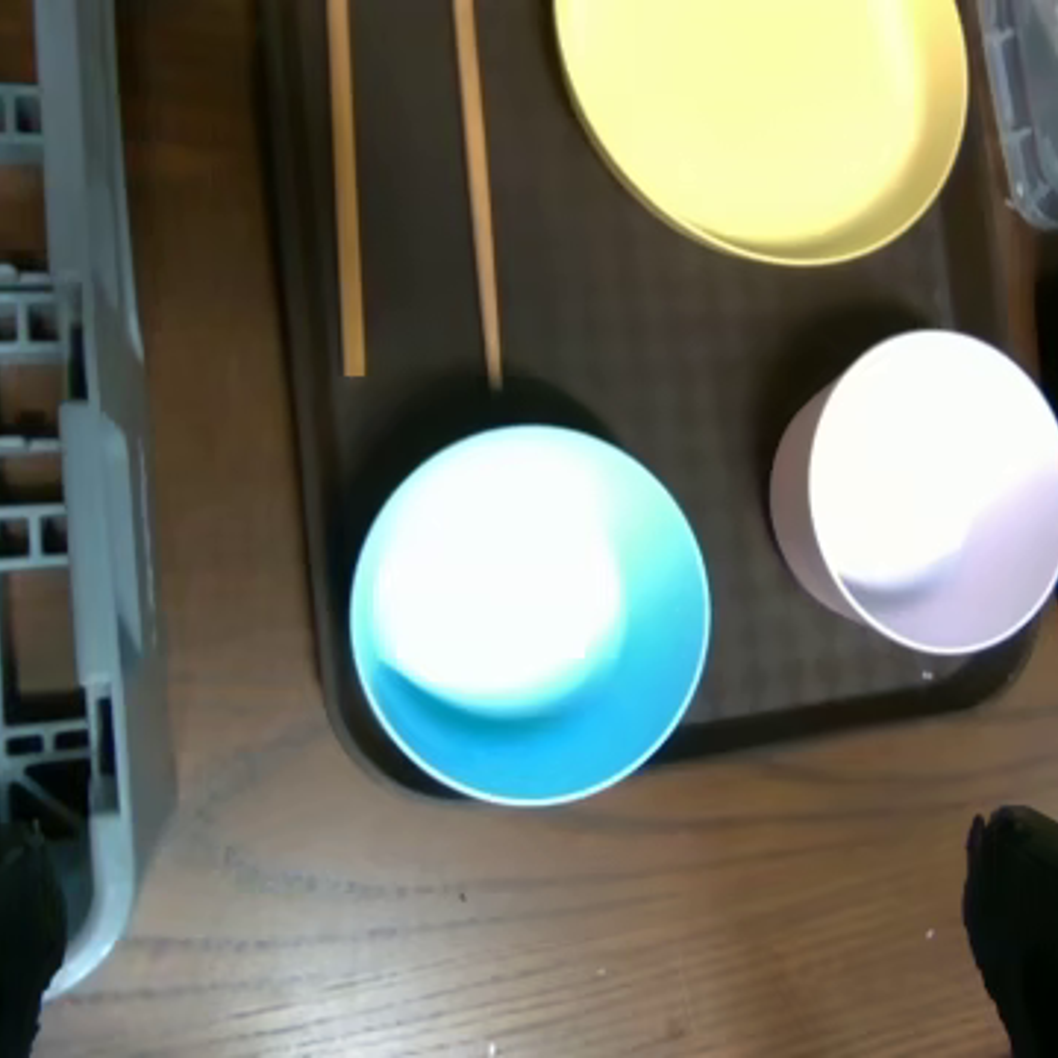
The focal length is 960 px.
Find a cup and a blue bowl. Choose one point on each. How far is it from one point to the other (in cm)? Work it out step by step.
Cup: at (924, 465), depth ≈ 38.6 cm
Blue bowl: at (539, 750), depth ≈ 32.6 cm
Offset across the image ≈ 18.8 cm
Depth offset = 38.6 − 32.6 = 6.0 cm
Straight-line distance = √(offset across the image² + depth offset²) = √(18.8² + 6.0²) = 19.7 cm
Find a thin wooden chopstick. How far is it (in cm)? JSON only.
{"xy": [474, 148], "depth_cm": 35.3}
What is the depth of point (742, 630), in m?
0.375
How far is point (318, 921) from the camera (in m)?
0.326
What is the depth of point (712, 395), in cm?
37.7
